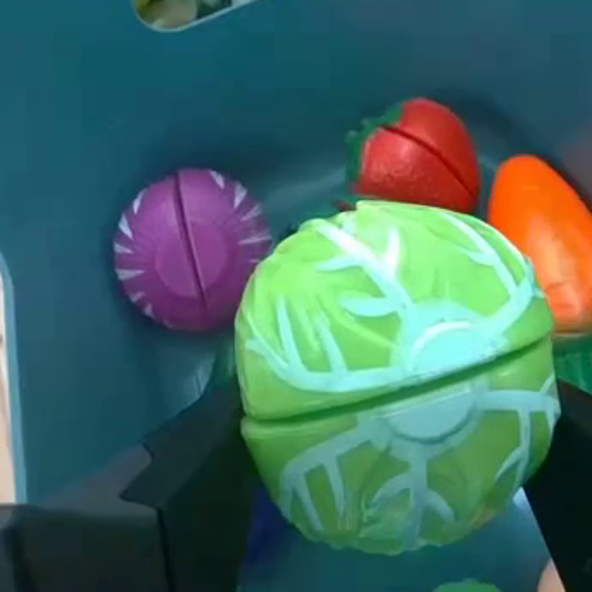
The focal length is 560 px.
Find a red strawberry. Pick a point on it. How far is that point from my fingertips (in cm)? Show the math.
Where the fingertips would meet: pixel (386, 388), depth ≈ 10.9 cm
Red strawberry: pixel (411, 166), depth ≈ 18.0 cm
Ahead = object depth - fingertip depth = 18.0 - 10.9 = 7.1 cm
Right of the fingertips ≈ 1.5 cm
Down from the fingertips ≈ -5.9 cm
Straight-line distance = sqrt(ahead^2 + right^2 + down^2) = sqrt(7.1^2 + 1.5^2 + (-5.9)^2) = 9.4 cm
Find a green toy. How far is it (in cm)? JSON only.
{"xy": [396, 375], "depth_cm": 7.0}
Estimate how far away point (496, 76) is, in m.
0.18
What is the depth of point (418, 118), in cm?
18.2
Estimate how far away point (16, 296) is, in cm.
14.7
